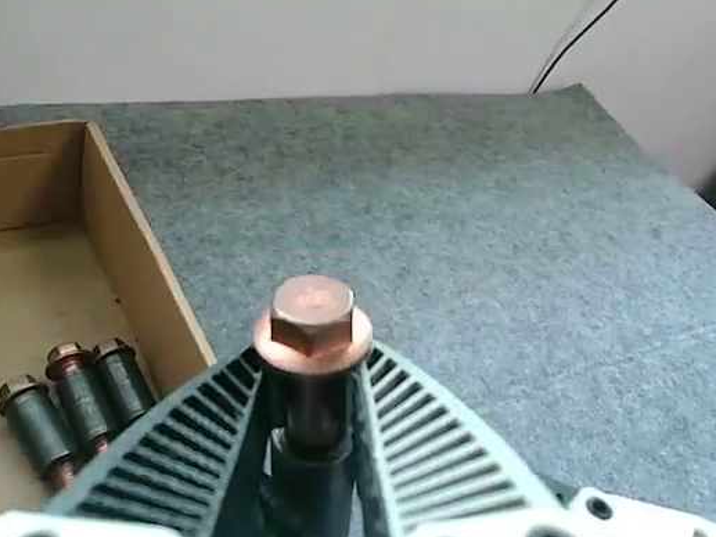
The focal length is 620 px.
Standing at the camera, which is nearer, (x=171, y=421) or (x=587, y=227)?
(x=171, y=421)

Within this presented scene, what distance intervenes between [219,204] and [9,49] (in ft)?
0.507

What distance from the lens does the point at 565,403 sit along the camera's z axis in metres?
0.367

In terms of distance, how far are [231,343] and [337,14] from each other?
0.278 metres

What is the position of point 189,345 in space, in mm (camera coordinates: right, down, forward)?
(-67, 30, 245)

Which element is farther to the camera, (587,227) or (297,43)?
(587,227)

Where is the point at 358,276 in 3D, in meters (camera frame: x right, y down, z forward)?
(0.000, 0.005, 0.386)

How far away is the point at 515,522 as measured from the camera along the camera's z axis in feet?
0.260

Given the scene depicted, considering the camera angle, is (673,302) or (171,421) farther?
(673,302)

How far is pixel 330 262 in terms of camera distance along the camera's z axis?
38.7cm

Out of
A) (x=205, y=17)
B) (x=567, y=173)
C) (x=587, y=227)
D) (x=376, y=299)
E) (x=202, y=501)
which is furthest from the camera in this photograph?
(x=567, y=173)

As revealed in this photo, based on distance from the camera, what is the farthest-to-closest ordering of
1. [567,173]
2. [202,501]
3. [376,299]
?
[567,173] → [376,299] → [202,501]

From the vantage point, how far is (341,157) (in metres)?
0.476

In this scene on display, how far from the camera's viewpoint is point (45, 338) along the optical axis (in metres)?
0.287

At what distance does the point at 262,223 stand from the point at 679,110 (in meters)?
0.696

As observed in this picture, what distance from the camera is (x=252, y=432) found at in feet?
0.354

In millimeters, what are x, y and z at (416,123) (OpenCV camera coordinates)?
(51, -127, 550)

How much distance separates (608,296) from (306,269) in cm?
22.3

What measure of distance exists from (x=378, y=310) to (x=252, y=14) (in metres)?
0.228

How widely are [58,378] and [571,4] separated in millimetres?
554

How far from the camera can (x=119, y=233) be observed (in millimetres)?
292

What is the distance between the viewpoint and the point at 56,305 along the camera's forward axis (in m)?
0.300

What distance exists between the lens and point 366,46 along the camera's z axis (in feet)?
1.652
